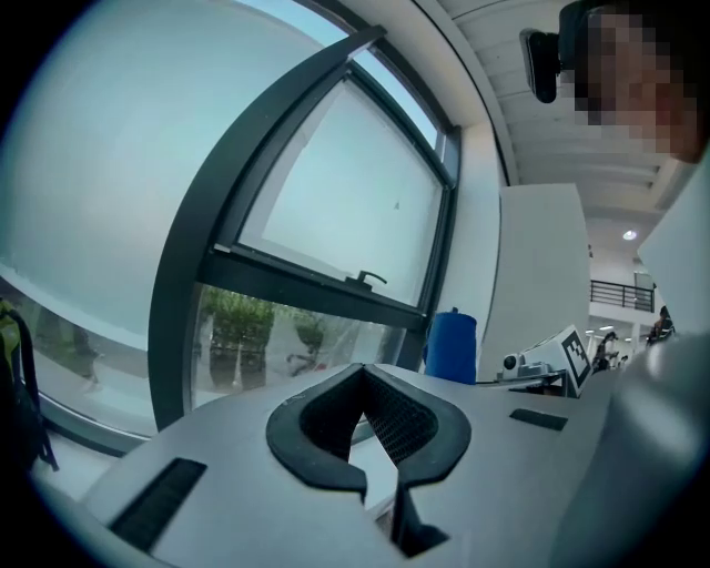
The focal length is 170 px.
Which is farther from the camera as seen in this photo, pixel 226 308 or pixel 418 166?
pixel 418 166

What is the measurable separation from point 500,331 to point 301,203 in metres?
0.879

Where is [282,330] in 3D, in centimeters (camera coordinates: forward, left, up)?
(49.7, 24.2, -15.2)

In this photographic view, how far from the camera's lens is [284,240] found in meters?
0.425

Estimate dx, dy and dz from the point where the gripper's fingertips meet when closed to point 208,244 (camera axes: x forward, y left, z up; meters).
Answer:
(0.143, 0.294, 0.125)

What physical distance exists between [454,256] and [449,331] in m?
0.831

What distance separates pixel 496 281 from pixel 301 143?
915 mm

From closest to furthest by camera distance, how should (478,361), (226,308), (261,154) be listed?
(261,154) → (226,308) → (478,361)

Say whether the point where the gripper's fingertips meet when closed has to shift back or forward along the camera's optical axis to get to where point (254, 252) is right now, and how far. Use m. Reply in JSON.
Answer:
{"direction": "forward", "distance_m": 0.215}

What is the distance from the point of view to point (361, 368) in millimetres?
98

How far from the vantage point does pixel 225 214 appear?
0.270m

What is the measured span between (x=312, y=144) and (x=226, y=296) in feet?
1.651

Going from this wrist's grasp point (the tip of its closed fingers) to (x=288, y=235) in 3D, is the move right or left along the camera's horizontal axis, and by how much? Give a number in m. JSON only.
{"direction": "left", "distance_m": 0.197}

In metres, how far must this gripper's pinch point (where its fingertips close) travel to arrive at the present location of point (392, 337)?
0.816

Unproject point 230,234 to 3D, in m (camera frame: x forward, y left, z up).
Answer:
(0.283, 0.257, 0.096)

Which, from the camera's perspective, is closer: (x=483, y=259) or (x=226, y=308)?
(x=226, y=308)

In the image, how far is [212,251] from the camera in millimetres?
276

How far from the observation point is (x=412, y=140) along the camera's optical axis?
62.8 cm

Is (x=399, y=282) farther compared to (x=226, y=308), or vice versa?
(x=399, y=282)

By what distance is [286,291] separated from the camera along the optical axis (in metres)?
0.394

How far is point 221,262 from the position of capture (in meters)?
0.292

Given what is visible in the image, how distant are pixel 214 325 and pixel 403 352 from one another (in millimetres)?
834

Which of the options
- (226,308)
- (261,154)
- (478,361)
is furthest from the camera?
(478,361)

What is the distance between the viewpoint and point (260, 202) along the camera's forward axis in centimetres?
37.1

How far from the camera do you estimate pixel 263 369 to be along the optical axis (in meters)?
0.468

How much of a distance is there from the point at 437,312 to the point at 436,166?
2.541 ft

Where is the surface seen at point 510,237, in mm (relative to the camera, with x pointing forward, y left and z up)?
(617, -716, 209)
